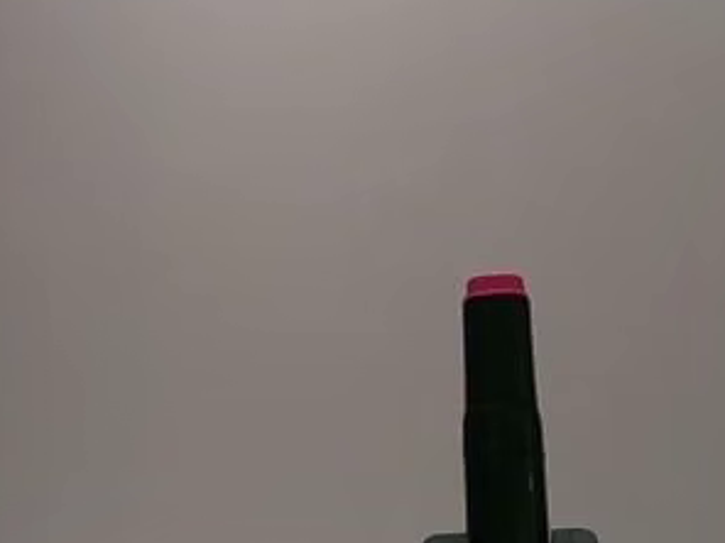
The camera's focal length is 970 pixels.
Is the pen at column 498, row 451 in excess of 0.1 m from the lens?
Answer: yes
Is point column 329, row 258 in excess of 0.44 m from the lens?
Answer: yes
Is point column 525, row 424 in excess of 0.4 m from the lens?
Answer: no
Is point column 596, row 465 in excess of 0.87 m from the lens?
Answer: no
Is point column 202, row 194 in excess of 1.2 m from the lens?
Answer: no
